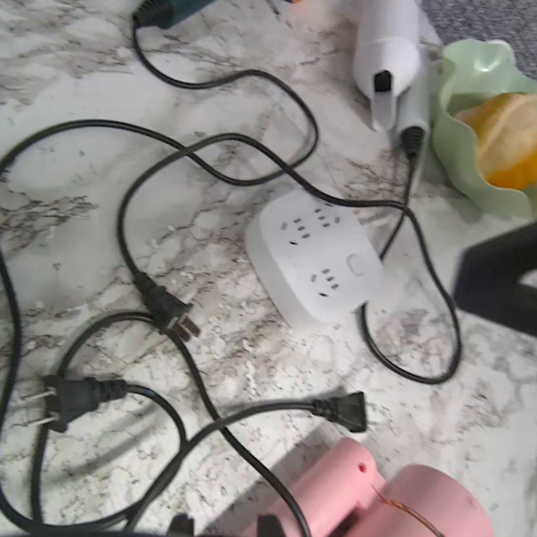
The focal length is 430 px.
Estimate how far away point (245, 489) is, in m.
0.270
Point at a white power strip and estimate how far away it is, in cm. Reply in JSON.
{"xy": [315, 261], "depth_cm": 31.6}
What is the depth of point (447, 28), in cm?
63.9
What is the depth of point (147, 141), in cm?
32.3
